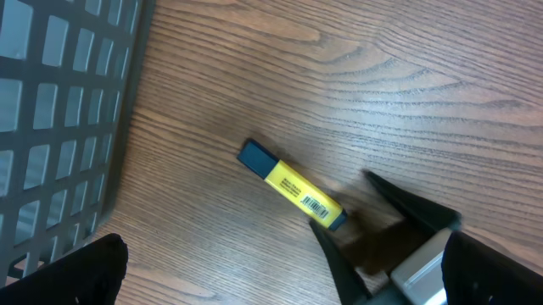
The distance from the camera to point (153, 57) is 265 millimeters.
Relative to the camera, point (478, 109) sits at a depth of 244 millimeters.
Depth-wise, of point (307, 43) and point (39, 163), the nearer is point (39, 163).
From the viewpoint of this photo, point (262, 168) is 252 millimeters away.
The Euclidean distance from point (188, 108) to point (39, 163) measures 131 millimeters.
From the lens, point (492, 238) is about 257 millimeters away.
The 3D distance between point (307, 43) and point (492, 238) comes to 252 millimeters.
